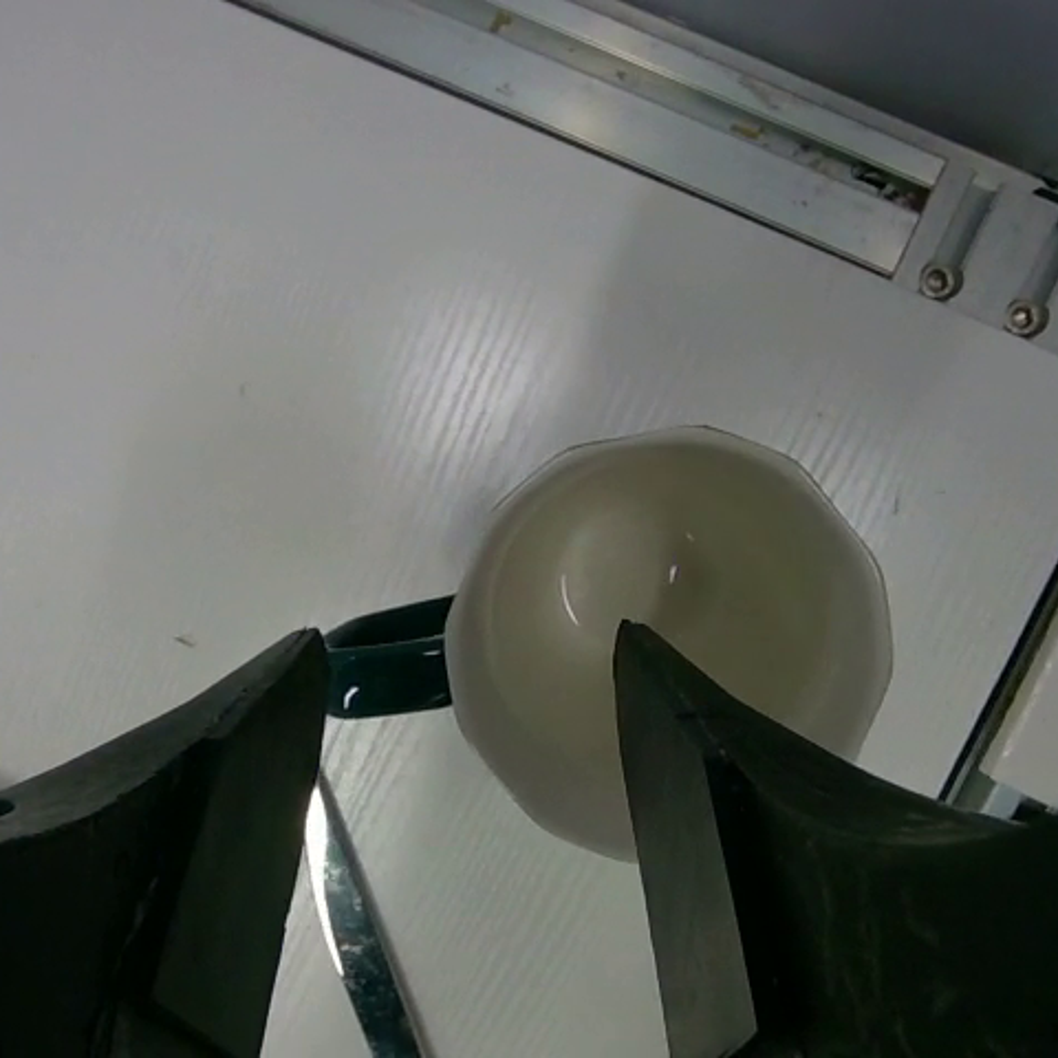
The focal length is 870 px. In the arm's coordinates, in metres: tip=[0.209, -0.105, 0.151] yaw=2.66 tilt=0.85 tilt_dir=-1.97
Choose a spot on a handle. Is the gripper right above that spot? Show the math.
Handle: pixel (386, 662)
Going straight down, the gripper lands at: (482, 633)
Offset right in the image ≈ -0.022 m
Offset up in the image ≈ -0.008 m
Image right, in the arm's axes = (cos(yaw), sin(yaw)) = (cos(2.66), sin(2.66)) = (-0.886, 0.463)
Image up, in the arm's axes = (-sin(yaw), cos(yaw)) = (-0.463, -0.886)
Move = offset right × image right + offset up × image up = -0.022 × (-0.886, 0.463) + (-0.008) × (-0.463, -0.886) = (0.023, -0.003) m
New position = tip + move = (0.209, -0.105) + (0.023, -0.003) = (0.232, -0.108) m
Distance to move = √(0.023² + (-0.003)²) = 0.023 m
Lined up (within 0.02 m)? 0.023 ≥ 0.02, so no
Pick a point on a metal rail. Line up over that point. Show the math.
Metal rail: pixel (673, 122)
Going straight down, the gripper lands at: (482, 633)
Offset right in the image ≈ 0.048 m
Offset up in the image ≈ 0.147 m
Image right, in the arm's axes = (cos(yaw), sin(yaw)) = (cos(2.66), sin(2.66)) = (-0.886, 0.463)
Image up, in the arm's axes = (-sin(yaw), cos(yaw)) = (-0.463, -0.886)
Move = offset right × image right + offset up × image up = 0.048 × (-0.886, 0.463) + 0.147 × (-0.463, -0.886) = (-0.111, -0.108) m
New position = tip + move = (0.209, -0.105) + (-0.111, -0.108) = (0.098, -0.213) m
Distance to move = √((-0.111)² + (-0.108)²) = 0.155 m
Lined up before the move (within 0.02 m)? 0.155 ≥ 0.02, so no
